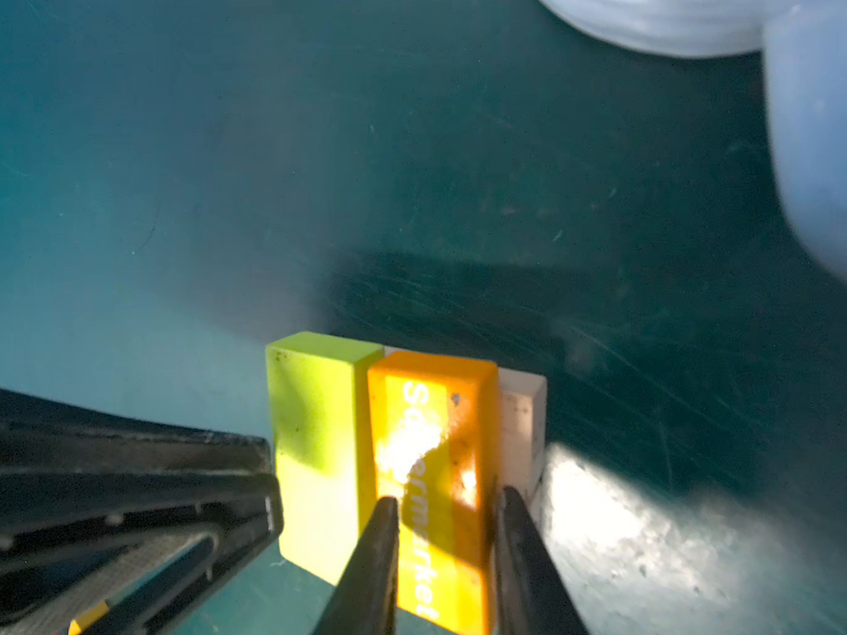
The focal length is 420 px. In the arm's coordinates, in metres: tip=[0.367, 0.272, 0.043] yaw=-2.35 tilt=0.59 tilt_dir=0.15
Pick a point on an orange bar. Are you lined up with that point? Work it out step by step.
Orange bar: at (435, 426)
Where the gripper would land: (430, 515)
Offset right in the picture ≈ 0.002 m
Offset up in the picture ≈ 0.020 m
Picture right, in the arm's axes = (cos(yaw), sin(yaw)) = (cos(-2.35), sin(-2.35)) = (-0.703, -0.711)
Picture up, in the arm's axes = (-sin(yaw), cos(yaw)) = (0.711, -0.703)
Move = offset right * picture right + offset up * picture up = 0.002 * (-0.703, -0.711) + 0.020 * (0.711, -0.703) = (0.013, -0.015) m
New position = tip + move = (0.367, 0.272) + (0.013, -0.015) = (0.380, 0.257) m
Length of the move = sqrt(0.013^2 + (-0.015)^2) = 0.01985 m
Lined up (within 0.02 m)? 0.01985 < 0.02, so yes
